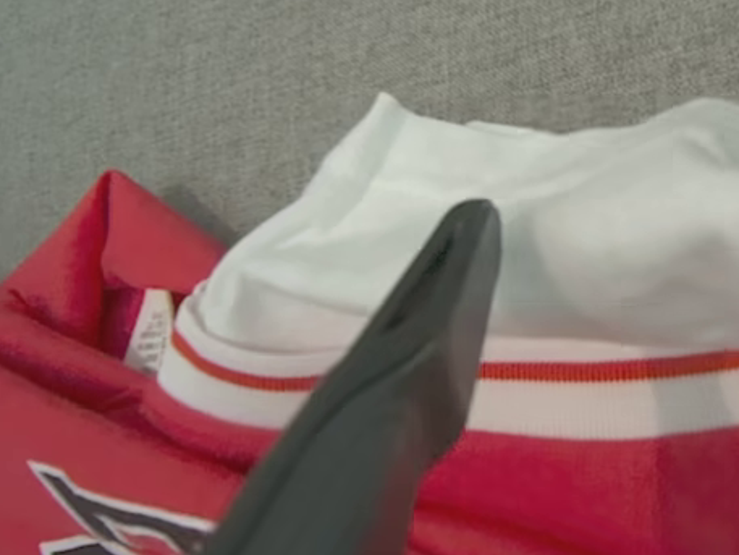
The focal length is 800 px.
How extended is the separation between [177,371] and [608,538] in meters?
0.09

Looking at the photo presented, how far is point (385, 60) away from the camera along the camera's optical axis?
0.19 metres

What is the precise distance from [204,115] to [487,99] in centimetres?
8.8

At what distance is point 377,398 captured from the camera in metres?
0.08

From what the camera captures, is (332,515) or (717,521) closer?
(332,515)

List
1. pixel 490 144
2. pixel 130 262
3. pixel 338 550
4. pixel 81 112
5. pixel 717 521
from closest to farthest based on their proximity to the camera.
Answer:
pixel 338 550, pixel 717 521, pixel 490 144, pixel 130 262, pixel 81 112

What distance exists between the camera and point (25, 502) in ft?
0.63

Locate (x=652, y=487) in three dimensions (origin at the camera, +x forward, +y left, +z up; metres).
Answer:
(0.131, -0.046, -0.036)

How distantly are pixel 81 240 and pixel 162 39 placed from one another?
2.43 inches

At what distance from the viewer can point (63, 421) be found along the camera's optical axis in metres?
0.18

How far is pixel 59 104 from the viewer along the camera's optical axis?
27.1cm

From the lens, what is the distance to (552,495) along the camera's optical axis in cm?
14.1

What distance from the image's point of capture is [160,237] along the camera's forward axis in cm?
20.2

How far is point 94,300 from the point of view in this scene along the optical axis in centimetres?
22.5

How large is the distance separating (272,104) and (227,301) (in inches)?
2.62

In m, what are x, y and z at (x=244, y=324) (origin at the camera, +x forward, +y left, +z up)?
(0.163, 0.022, -0.008)

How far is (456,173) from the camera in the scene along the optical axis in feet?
0.48

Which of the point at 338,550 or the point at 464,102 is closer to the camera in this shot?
the point at 338,550

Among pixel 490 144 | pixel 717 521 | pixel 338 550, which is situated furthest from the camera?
pixel 490 144

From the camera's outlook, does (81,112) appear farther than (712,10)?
Yes

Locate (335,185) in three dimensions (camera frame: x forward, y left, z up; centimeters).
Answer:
(15.8, 0.6, 1.7)

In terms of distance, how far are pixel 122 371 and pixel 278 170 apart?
54 millimetres

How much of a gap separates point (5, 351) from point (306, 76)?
0.288 feet
